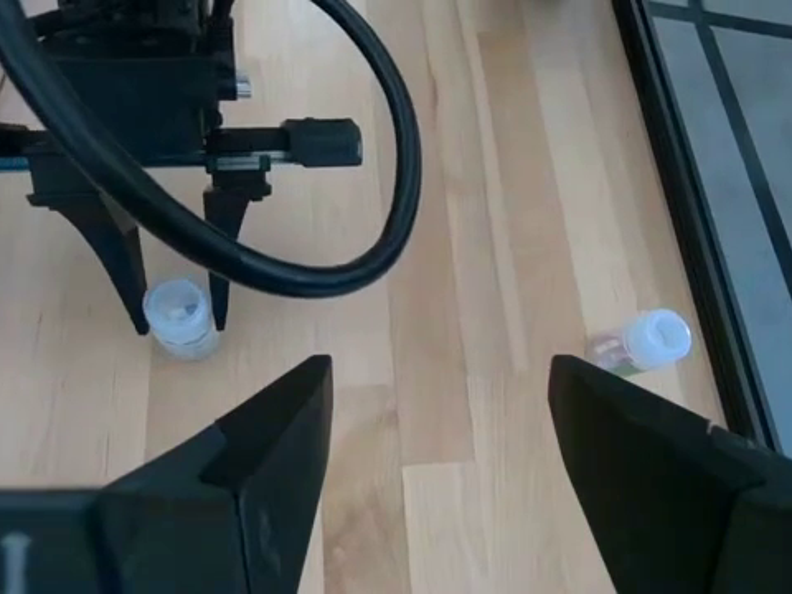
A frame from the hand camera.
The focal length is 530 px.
distance from camera to the white bottle seen at column 644, row 345	32.3cm
the white bottle seen at column 644, row 345 left/right of gripper	Right
